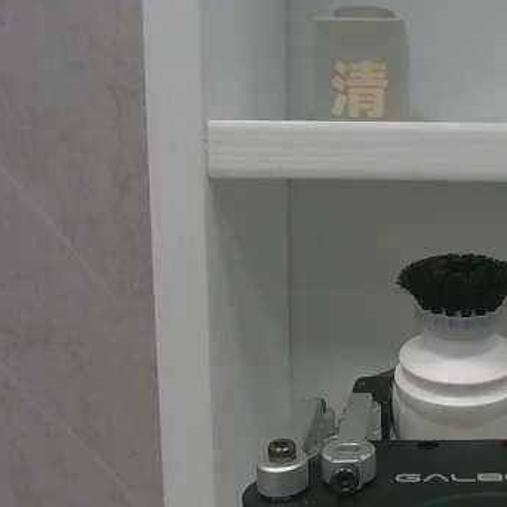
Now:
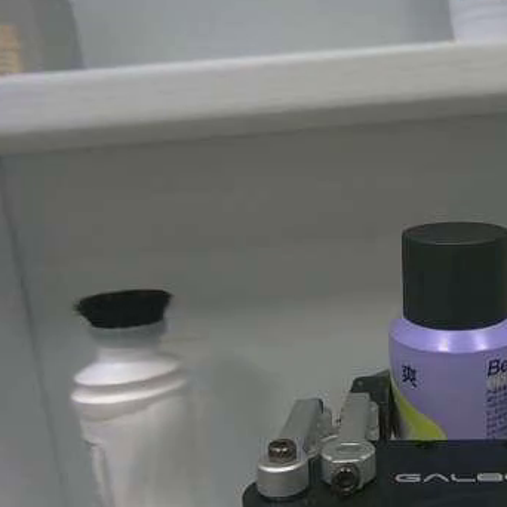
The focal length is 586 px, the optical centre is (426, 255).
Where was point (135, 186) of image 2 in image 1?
[412, 221]
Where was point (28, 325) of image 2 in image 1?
[290, 347]
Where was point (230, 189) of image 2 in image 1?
[505, 234]
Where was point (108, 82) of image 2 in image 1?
out of view
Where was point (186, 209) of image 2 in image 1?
[457, 250]
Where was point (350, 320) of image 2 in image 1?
out of view
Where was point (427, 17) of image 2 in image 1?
out of view
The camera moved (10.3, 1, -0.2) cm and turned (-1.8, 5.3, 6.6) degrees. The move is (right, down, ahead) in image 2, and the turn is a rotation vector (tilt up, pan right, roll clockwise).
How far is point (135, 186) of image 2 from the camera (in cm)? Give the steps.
Same point in image 1: (412, 221)
Lens distortion: small
Without the rotation = (412, 221) rotated by (1.8, -5.3, -6.6) degrees = (353, 207)
Disparity in x = 353 − 135 = 218 px
Pixels from centre = 353 − 426 = -73 px
Depth = (focal length × move right − pixels from centre × move ahead) ÷ disparity = (586 × 10.3 − (-73) × (-0.2)) ÷ 218 = (6035.8 − 14.6) ÷ 218 = 6021.2 ÷ 218 = 27.6 cm
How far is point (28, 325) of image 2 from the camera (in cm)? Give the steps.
Same point in image 1: (290, 347)
Lens distortion: small
Without the rotation = (290, 347) rotated by (1.8, -5.3, -6.6) degrees = (243, 349)
Disparity in x = 243 − 28 = 215 px
Pixels from centre = 243 − 426 = -183 px
Depth = (focal length × move right − pixels from centre × move ahead) ÷ disparity = (586 × 10.3 − (-183) × (-0.2)) ÷ 215 = (6035.8 − 36.6) ÷ 215 = 5999.2 ÷ 215 = 27.9 cm
